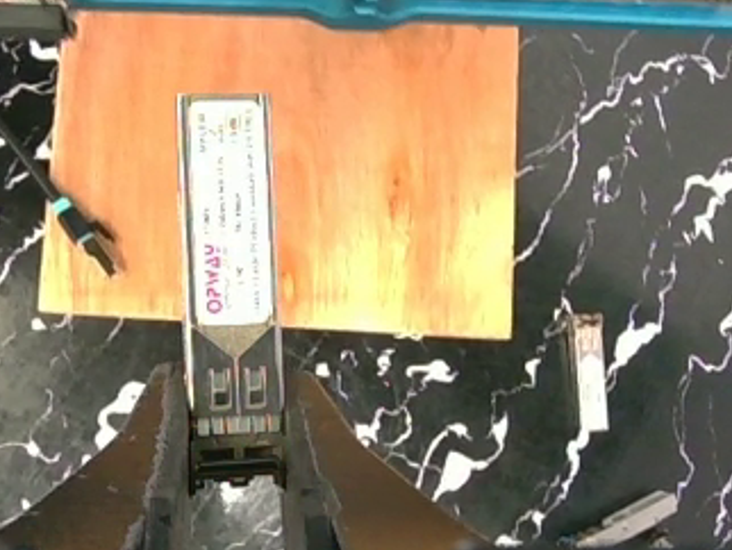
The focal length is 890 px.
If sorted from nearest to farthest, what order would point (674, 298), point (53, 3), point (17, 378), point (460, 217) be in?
point (53, 3)
point (17, 378)
point (460, 217)
point (674, 298)

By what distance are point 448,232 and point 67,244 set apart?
0.180m

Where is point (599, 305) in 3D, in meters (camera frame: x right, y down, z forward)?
(0.113, 0.015, 0.457)

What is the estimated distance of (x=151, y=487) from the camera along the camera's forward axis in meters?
0.092

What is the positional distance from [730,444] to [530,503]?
106 mm

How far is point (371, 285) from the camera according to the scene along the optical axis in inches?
16.65

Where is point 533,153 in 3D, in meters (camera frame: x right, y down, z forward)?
(0.082, -0.061, 0.458)

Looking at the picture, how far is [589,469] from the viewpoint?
448 mm

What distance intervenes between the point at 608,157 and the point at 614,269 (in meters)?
0.056

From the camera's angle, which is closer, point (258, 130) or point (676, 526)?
point (258, 130)

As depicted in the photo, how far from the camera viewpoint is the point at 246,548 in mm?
412

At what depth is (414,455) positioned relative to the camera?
432mm

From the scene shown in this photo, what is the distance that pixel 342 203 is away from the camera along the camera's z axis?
424 mm

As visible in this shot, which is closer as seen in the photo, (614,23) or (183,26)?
(614,23)

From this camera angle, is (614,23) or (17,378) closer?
(614,23)

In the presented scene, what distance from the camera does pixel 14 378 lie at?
15.71 inches

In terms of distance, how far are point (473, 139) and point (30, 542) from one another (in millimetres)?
383

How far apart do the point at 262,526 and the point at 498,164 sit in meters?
0.206

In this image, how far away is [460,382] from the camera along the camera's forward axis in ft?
1.443

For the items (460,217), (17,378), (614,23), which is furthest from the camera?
(460,217)

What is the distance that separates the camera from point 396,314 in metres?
0.424

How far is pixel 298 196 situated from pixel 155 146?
0.071m

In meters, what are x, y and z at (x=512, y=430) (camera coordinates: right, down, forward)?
(0.069, 0.075, 0.442)
